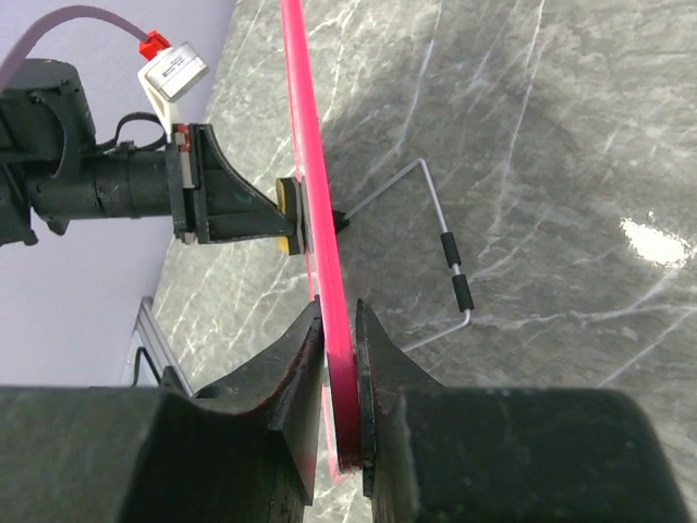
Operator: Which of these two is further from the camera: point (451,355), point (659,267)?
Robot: point (451,355)
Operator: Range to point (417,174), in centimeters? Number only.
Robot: 36.9
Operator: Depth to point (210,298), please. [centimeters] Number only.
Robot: 63.2
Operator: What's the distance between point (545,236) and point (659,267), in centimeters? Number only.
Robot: 6.7
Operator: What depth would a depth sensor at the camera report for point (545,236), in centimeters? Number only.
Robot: 28.3
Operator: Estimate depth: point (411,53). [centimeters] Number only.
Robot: 38.8
